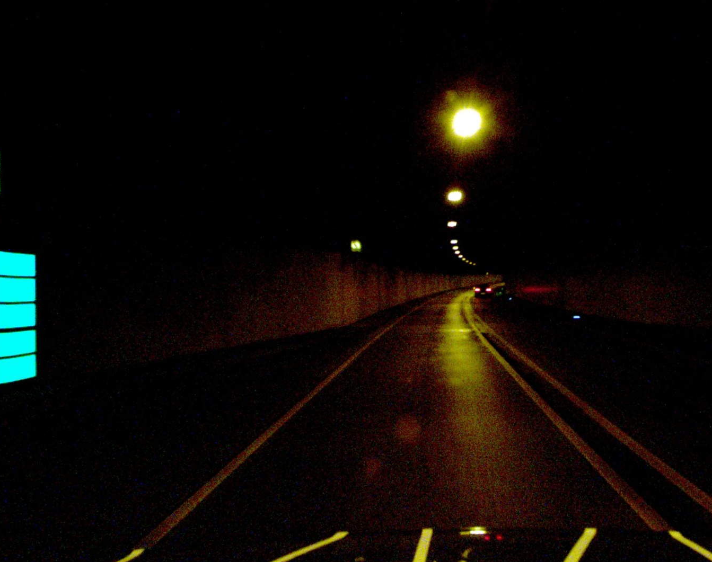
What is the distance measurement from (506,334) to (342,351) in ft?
16.8

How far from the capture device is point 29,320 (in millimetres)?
7649

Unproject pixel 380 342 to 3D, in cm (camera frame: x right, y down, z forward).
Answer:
(86, 182, 1434)

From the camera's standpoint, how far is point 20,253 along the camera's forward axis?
7513 millimetres

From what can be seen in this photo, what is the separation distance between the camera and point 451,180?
584 inches

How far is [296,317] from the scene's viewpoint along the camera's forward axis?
14.3 m

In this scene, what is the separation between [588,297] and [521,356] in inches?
450

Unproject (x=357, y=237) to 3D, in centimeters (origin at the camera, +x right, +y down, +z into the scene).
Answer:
(25, -176, 1963)

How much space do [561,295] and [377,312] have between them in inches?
384

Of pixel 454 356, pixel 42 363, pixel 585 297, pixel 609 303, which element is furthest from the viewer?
pixel 585 297

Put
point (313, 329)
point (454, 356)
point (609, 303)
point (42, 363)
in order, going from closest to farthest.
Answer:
point (42, 363), point (454, 356), point (313, 329), point (609, 303)

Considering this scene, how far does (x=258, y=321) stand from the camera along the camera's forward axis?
500 inches

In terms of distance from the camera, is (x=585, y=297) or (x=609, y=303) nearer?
(x=609, y=303)

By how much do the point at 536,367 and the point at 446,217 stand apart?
643 inches

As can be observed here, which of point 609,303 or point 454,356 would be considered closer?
point 454,356

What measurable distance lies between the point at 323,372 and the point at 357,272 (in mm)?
10078

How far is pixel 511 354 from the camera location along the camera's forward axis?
33.4 ft

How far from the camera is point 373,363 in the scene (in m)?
10.6

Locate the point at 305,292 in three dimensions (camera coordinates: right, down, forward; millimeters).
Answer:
(-1334, 352, 14802)

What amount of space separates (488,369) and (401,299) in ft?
84.4

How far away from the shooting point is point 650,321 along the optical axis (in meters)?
13.8

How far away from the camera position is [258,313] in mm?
12707
